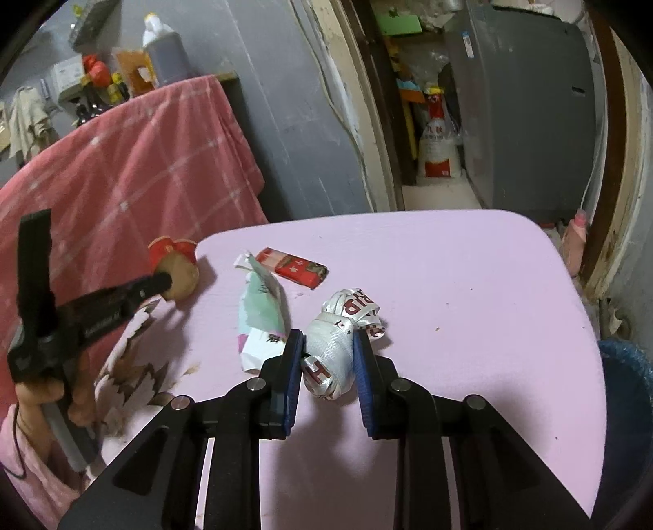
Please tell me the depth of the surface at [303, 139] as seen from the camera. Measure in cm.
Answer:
47.9 cm
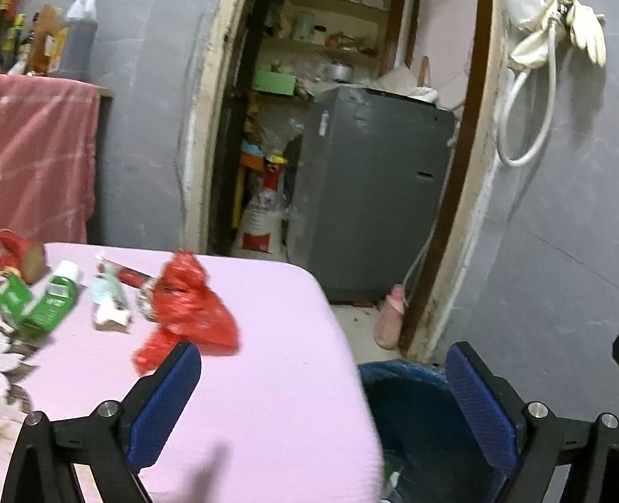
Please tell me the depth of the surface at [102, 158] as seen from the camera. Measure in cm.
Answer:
54.9 cm
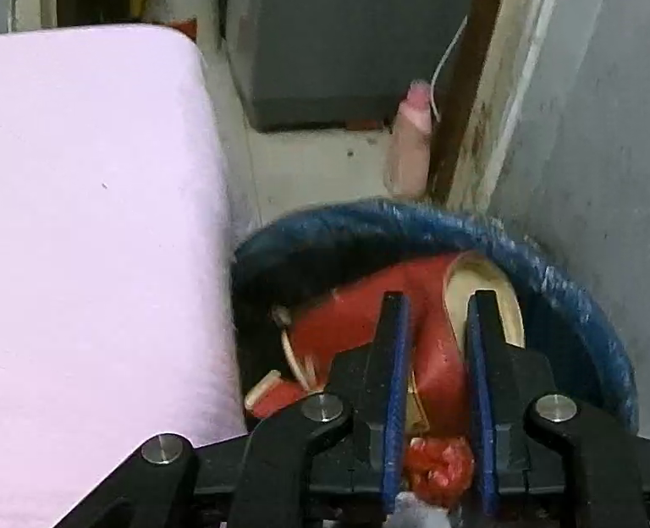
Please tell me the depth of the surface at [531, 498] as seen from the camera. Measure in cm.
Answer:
6.3 cm
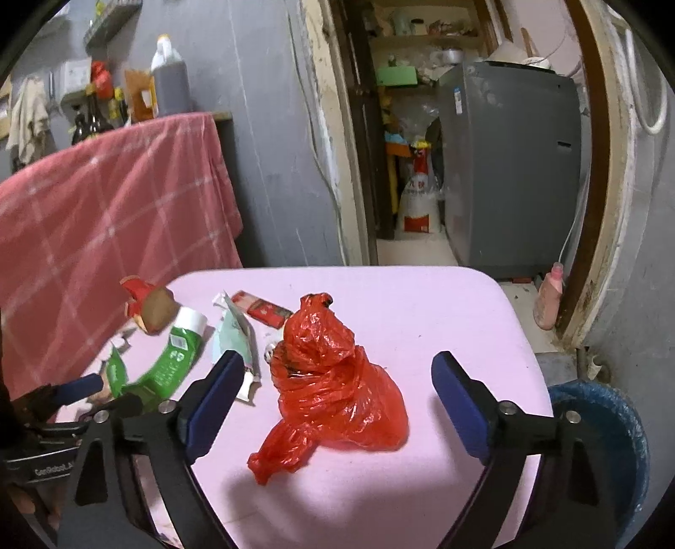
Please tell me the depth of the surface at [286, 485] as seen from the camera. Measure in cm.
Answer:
10.7 cm
